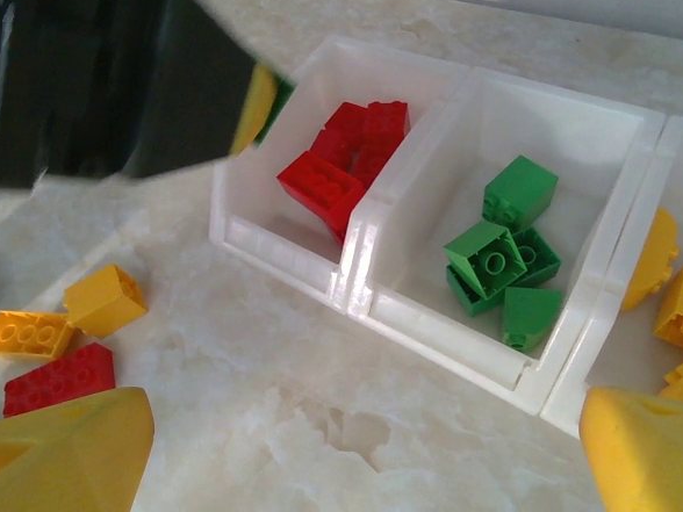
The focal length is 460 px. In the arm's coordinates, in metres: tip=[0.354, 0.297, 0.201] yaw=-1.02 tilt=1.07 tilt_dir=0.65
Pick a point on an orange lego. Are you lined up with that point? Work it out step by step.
Orange lego: at (105, 302)
Where the gripper would land if it went straight down: (427, 501)
Error right in the picture ≈ -0.210 m
Error up in the picture ≈ 0.119 m
Picture right, in the arm's axes = (cos(yaw), sin(yaw)) = (cos(-1.02), sin(-1.02)) = (0.523, -0.852)
Picture up, in the arm's axes = (-sin(yaw), cos(yaw)) = (0.852, 0.523)
Move = error right * picture right + error up * picture up = -0.210 * (0.523, -0.852) + 0.119 * (0.852, 0.523) = (-0.008, 0.241) m
Goal = tip + move = (0.354, 0.297) + (-0.008, 0.241) = (0.346, 0.538) m
Distance to move = sqrt((-0.008)^2 + 0.241^2) = 0.241 m
Lined up (within 0.02 m)? 0.241 >= 0.02, so no
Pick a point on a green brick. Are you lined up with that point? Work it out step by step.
Green brick: at (518, 195)
Where the gripper would land if it went straight down: (427, 501)
Error right in the picture ≈ 0.075 m
Error up in the picture ≈ 0.170 m
Picture right, in the arm's axes = (cos(yaw), sin(yaw)) = (cos(-1.02), sin(-1.02)) = (0.523, -0.852)
Picture up, in the arm's axes = (-sin(yaw), cos(yaw)) = (0.852, 0.523)
Move = error right * picture right + error up * picture up = 0.075 * (0.523, -0.852) + 0.170 * (0.852, 0.523) = (0.184, 0.025) m
Goal = tip + move = (0.354, 0.297) + (0.184, 0.025) = (0.538, 0.322) m
Distance to move = sqrt(0.184^2 + 0.025^2) = 0.186 m
Lined up (within 0.02 m)? 0.186 >= 0.02, so no
